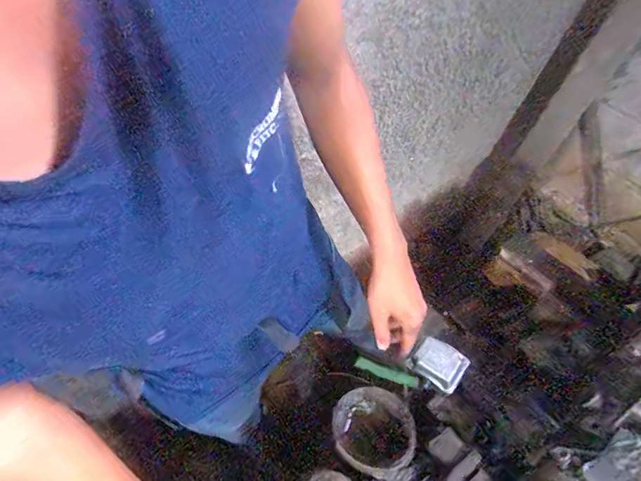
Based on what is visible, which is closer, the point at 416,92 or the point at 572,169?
the point at 416,92

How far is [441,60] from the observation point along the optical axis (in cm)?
95.5

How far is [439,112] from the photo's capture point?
3.588ft

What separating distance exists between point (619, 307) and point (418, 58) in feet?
2.153

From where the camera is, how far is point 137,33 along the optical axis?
20.1cm

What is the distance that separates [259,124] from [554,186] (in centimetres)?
165.3

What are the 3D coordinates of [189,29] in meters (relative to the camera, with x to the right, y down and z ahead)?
(-0.069, -0.111, 0.205)

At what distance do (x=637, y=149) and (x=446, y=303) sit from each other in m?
0.975

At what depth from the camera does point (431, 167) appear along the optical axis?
1.335 m

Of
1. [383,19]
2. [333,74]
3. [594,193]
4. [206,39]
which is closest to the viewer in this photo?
[206,39]

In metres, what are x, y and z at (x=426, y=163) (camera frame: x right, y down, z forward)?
(0.352, -0.256, 1.299)

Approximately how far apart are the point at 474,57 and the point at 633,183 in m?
0.806

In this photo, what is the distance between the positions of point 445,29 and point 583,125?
892 millimetres

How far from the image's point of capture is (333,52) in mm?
380

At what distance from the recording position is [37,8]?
142 mm

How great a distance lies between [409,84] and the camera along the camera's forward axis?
96.2 cm

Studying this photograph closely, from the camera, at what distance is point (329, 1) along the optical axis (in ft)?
1.125

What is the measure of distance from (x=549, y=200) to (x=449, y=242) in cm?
92.5

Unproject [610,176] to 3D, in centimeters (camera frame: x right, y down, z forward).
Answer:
(105.0, -23.0, 141.5)

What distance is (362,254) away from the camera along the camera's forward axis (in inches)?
29.03

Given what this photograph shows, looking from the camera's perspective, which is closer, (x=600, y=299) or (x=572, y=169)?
(x=600, y=299)

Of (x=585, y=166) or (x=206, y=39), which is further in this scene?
(x=585, y=166)

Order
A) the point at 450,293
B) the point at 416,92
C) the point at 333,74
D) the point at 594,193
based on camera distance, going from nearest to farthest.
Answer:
the point at 333,74 < the point at 450,293 < the point at 416,92 < the point at 594,193
